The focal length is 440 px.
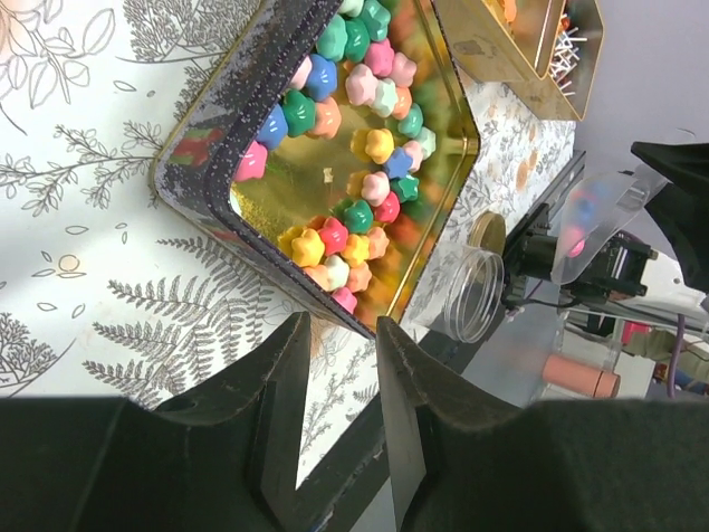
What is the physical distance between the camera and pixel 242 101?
0.179 meters

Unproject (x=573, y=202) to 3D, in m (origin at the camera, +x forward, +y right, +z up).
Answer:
(0.333, 0.166, 0.048)

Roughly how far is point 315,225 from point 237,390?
20.1 cm

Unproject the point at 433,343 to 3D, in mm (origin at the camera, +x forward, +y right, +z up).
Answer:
(472, 85, -84)

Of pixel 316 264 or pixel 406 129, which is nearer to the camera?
pixel 316 264

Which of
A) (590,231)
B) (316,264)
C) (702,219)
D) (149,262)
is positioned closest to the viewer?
(149,262)

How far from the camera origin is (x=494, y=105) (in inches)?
18.06

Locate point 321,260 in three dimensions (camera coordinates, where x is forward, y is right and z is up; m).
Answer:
(0.287, -0.022, 0.003)

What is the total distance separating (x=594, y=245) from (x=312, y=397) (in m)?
0.234

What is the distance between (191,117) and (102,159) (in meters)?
0.042

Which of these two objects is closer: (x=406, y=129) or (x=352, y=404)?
(x=406, y=129)

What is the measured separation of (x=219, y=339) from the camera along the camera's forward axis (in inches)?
9.68

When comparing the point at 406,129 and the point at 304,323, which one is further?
the point at 406,129

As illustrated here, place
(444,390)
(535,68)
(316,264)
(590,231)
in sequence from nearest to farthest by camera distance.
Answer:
1. (444,390)
2. (316,264)
3. (590,231)
4. (535,68)

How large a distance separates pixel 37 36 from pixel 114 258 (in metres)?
0.087

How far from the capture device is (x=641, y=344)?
5.477 feet

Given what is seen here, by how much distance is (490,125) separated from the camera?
0.462 metres

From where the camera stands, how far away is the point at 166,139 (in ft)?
0.645

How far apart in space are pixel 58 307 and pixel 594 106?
803mm

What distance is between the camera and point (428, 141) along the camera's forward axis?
0.334 meters

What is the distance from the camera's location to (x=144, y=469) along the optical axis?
0.115 feet

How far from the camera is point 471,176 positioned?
454 mm

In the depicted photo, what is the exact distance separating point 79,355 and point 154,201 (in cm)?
7.5
